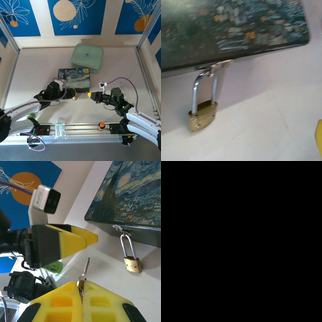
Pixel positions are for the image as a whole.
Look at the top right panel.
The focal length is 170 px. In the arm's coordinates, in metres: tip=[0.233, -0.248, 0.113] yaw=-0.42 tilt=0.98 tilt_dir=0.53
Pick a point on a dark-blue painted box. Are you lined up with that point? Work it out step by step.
Dark-blue painted box: at (194, 16)
Where the gripper would land if lowered straight down: (171, 123)
Offset right in the image ≈ -0.025 m (measured parallel to the ground, though from here the point appears right of the landing spot)
Offset up in the image ≈ 0.063 m
Image right, in the arm's axes = (cos(yaw), sin(yaw)) = (cos(-0.42), sin(-0.42)) = (0.913, -0.408)
Image up, in the arm's axes = (-sin(yaw), cos(yaw)) = (0.408, 0.913)
Move = offset right × image right + offset up × image up = -0.025 × (0.913, -0.408) + 0.063 × (0.408, 0.913) = (0.003, 0.068) m
Goal = tip + move = (0.233, -0.248) + (0.003, 0.068) = (0.236, -0.180) m
Distance to move = √(0.003² + 0.068²) = 0.068 m
Lined up (within 0.02 m)? 0.068 ≥ 0.02, so no
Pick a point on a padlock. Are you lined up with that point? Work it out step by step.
Padlock: at (202, 115)
Where the gripper would land if lowered straight down: (171, 123)
Offset right in the image ≈ 0.019 m
Offset up in the image ≈ 0.007 m
Image right, in the arm's axes = (cos(yaw), sin(yaw)) = (cos(-0.42), sin(-0.42)) = (0.913, -0.408)
Image up, in the arm's axes = (-sin(yaw), cos(yaw)) = (0.408, 0.913)
Move = offset right × image right + offset up × image up = 0.019 × (0.913, -0.408) + 0.007 × (0.408, 0.913) = (0.020, -0.001) m
Goal = tip + move = (0.233, -0.248) + (0.020, -0.001) = (0.253, -0.249) m
Distance to move = √(0.020² + (-0.001)²) = 0.02002 m
Lined up (within 0.02 m)? 0.02002 ≥ 0.02, so no
